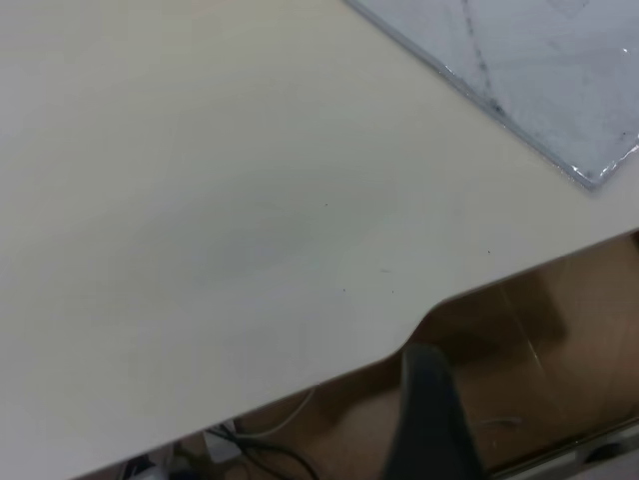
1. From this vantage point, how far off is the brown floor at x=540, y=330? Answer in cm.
Roughly 120.3 centimetres from the viewpoint.
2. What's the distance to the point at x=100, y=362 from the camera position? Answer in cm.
Roughly 43.8 centimetres.
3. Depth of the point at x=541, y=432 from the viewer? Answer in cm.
I'd say 115.1 centimetres.
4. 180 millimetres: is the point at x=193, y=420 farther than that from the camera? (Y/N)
Y
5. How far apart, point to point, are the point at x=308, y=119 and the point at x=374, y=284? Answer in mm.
~146 millimetres
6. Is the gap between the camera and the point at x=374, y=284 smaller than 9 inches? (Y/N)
N
